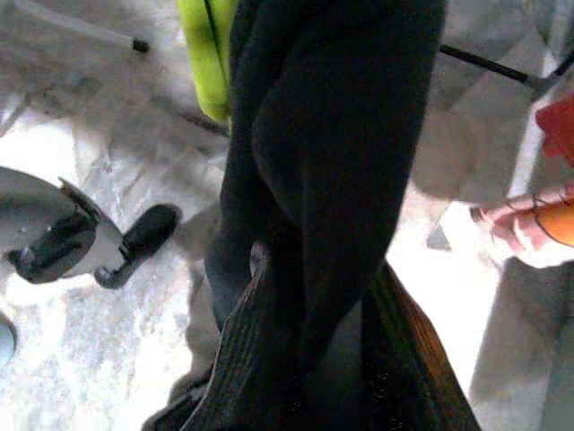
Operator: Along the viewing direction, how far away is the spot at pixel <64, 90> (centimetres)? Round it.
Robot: 76 centimetres.
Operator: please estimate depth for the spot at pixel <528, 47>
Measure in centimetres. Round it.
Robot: 80 centimetres, roughly.
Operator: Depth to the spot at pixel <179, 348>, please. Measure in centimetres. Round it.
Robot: 65 centimetres or so.
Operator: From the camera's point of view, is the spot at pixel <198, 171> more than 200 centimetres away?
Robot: no
